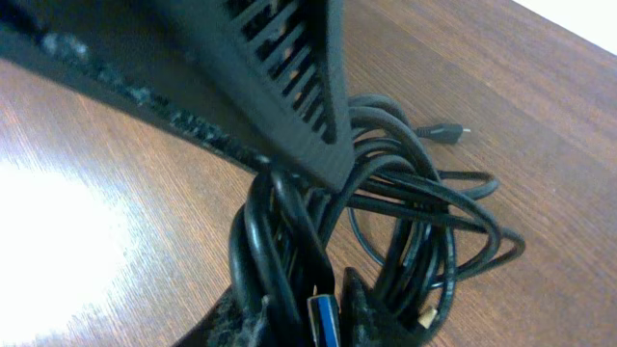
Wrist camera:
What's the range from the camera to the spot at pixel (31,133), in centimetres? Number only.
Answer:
36.5
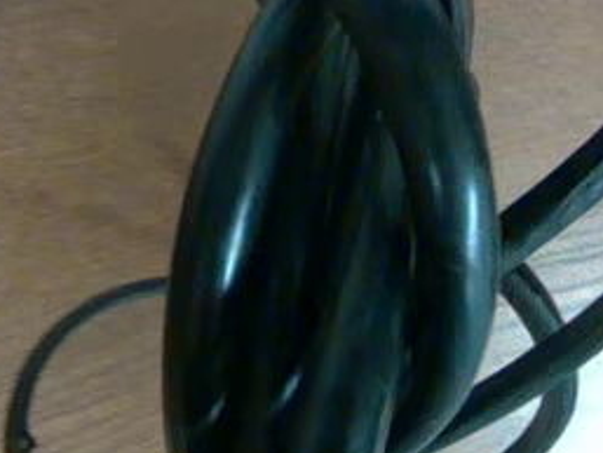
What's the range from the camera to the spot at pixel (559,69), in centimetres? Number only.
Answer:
31.9
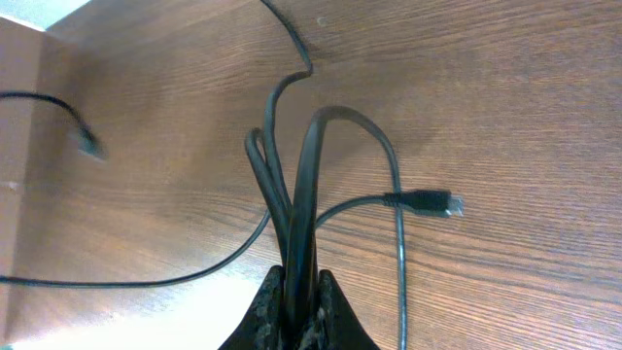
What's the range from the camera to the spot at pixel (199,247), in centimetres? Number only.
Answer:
39.3
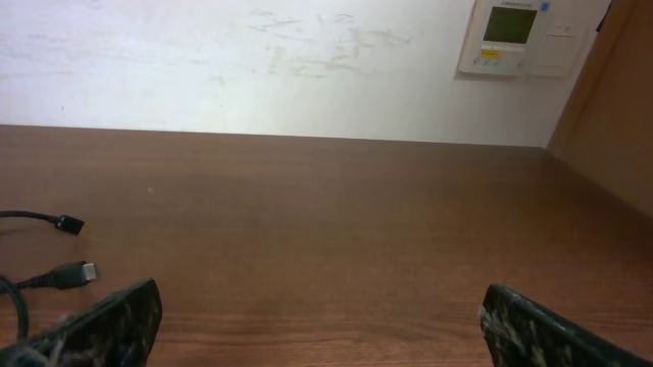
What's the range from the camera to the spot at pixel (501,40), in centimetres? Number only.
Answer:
55.5
